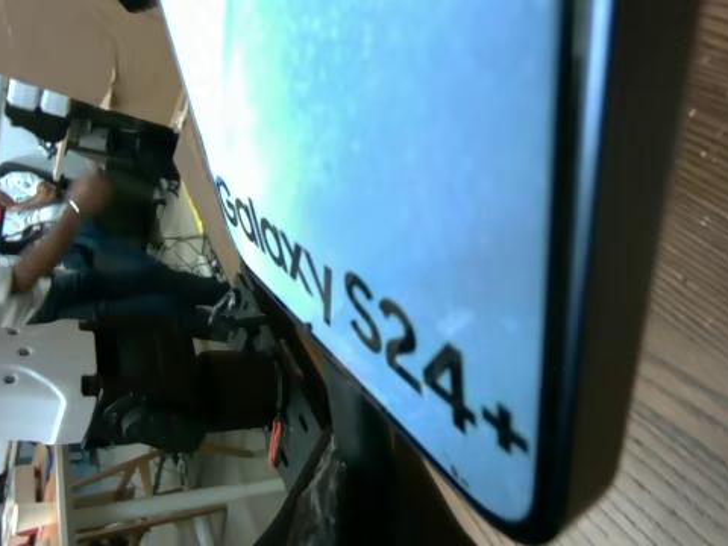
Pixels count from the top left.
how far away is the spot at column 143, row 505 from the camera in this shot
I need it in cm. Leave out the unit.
187.3

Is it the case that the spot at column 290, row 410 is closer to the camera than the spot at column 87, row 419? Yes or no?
no

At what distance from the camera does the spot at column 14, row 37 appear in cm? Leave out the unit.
74.2

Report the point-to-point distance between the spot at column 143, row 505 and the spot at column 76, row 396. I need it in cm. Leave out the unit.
189.8

